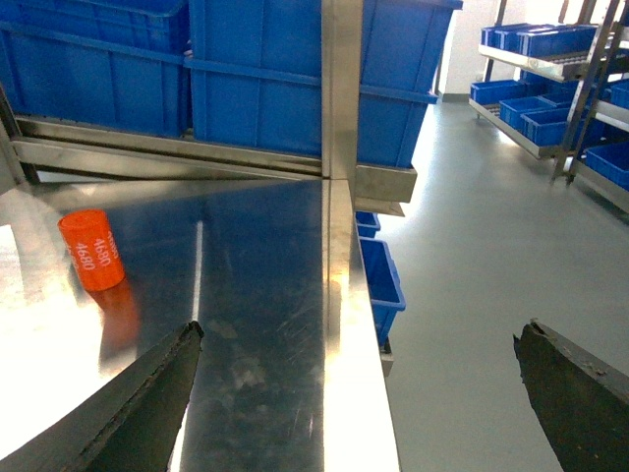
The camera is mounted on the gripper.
Query: Camera distance of the capacitor at [90, 251]?
Result: 16.9 inches.
Query: Camera-to-point [22, 312] range?
Result: 16.6 inches.
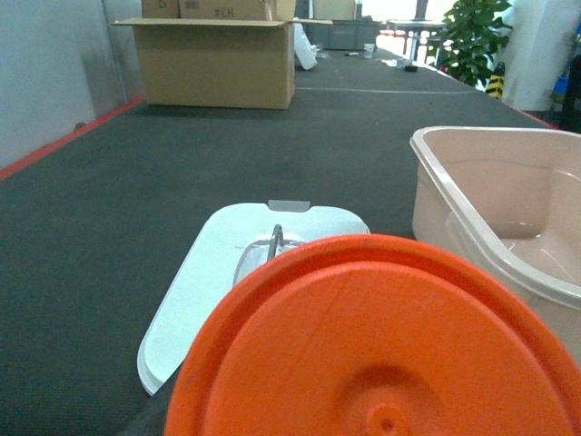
Query: Camera distance of point [119, 277]?
Result: 17.5 inches.
Query: Camera-to-point [237, 268] range?
Result: 17.6 inches.
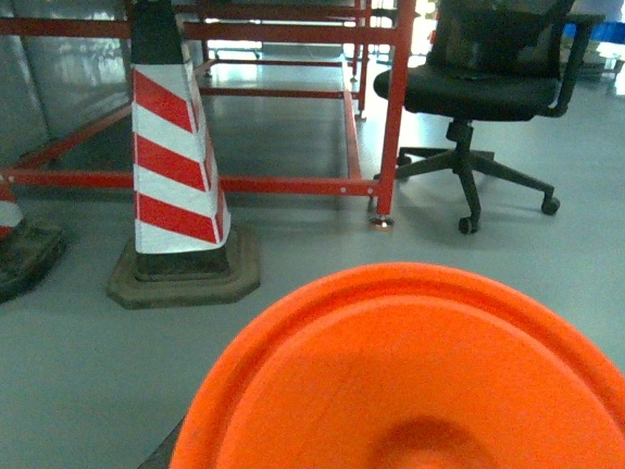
Query: Camera distance of point [549, 4]?
Result: 54.6 inches.
Query: Camera-to-point [373, 347] range?
Result: 3.4 inches.
